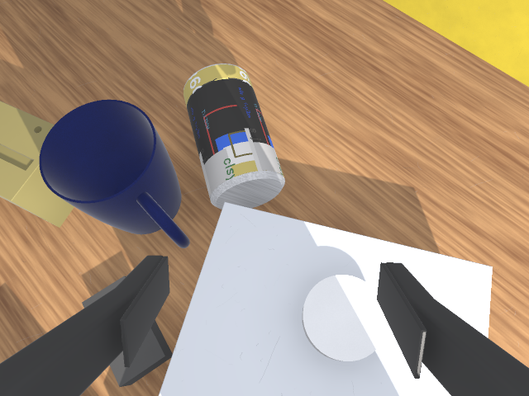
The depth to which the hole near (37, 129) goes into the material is 5mm.
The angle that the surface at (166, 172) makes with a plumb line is 3 degrees.
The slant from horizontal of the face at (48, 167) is 90 degrees.
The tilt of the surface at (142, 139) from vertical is 5 degrees.
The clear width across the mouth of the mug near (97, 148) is 81mm.
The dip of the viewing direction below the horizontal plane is 67 degrees.
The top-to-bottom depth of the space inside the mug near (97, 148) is 97mm.
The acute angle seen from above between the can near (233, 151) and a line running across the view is 74 degrees.
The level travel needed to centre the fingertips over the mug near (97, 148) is 171mm.
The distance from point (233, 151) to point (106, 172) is 131mm.
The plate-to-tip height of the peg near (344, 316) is 18mm.
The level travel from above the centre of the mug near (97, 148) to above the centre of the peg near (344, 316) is 203mm.
